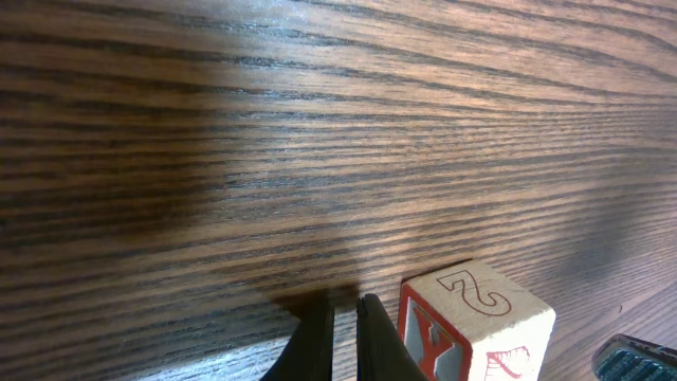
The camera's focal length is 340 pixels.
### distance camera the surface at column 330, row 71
7.5 centimetres.

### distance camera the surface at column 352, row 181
8.6 centimetres.

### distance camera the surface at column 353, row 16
7.3 centimetres.

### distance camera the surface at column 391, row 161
8.9 centimetres.

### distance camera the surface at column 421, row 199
9.8 centimetres.

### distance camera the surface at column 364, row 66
7.8 centimetres.

